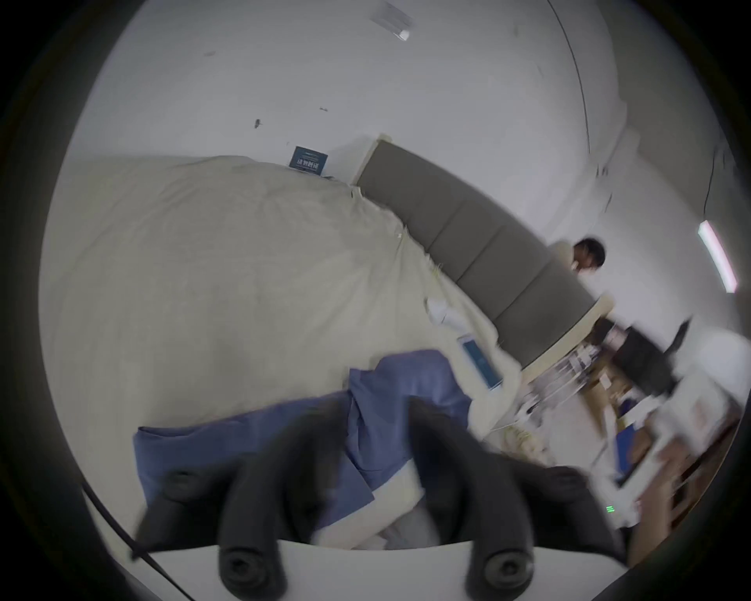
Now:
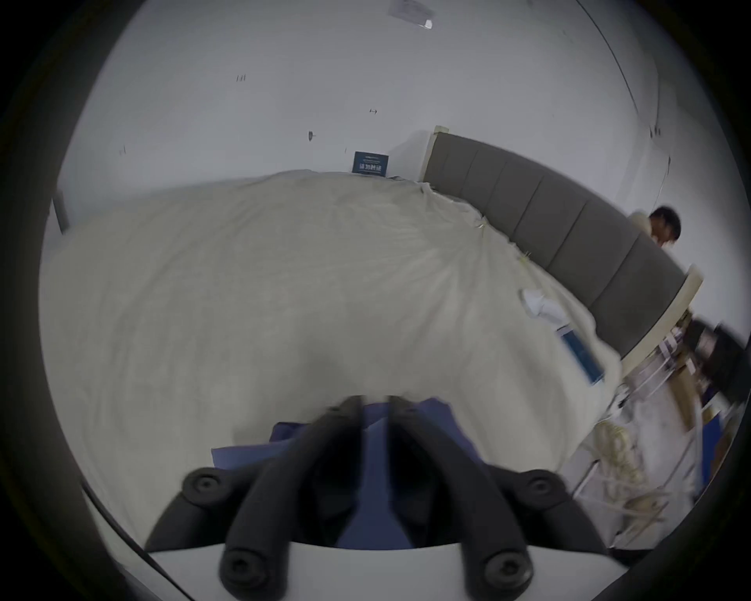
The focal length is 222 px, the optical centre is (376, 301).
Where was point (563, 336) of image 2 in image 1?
[464, 344]
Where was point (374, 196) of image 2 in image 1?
[303, 194]
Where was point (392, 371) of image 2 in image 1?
[292, 363]
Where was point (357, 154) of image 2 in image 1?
[297, 149]
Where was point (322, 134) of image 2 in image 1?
[268, 125]
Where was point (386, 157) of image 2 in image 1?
[325, 157]
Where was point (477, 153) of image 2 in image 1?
[412, 167]
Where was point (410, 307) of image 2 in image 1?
[316, 305]
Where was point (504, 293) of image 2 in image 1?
[410, 300]
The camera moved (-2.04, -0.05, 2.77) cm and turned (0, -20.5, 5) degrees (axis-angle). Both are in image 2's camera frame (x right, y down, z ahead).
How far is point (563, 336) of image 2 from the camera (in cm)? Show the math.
In image 1: (464, 344)
Lens distortion: too large to triangulate
Estimated depth: about 36.8 cm
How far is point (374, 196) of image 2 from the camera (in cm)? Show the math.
In image 1: (303, 194)
Lens distortion: too large to triangulate
Estimated depth: about 68.5 cm
